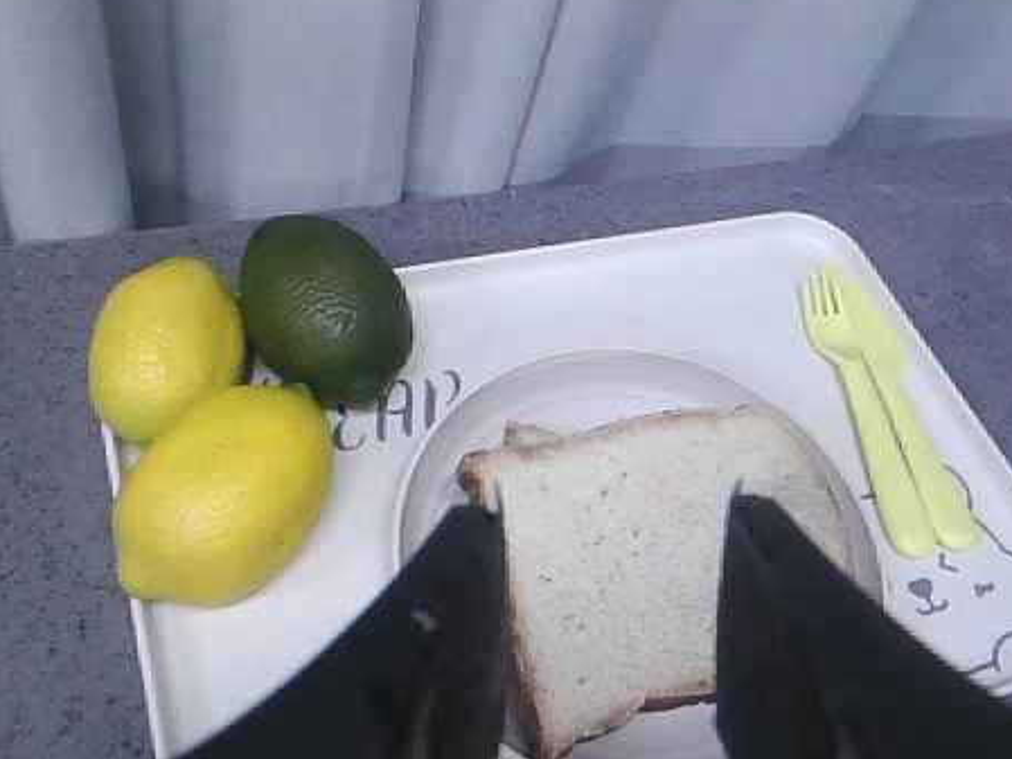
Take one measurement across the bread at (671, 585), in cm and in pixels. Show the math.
True size ≈ 10.4 cm
Edges: (632, 419), (699, 700)
Size in the image = √((699 − 632)² + (700 − 419)²) = 289 px
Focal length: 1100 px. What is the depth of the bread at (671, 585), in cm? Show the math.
Depth = focal length × true size / size in the image = 1100 × 10.4 / 289 = 39.6 cm
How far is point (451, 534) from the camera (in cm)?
10.8
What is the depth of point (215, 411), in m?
0.394
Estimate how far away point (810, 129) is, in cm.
67.8
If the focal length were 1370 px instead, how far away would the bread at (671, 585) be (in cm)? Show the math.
Depth = focal length × true size / size in the image = 1370 × 10.4 / 289 = 49.3 cm
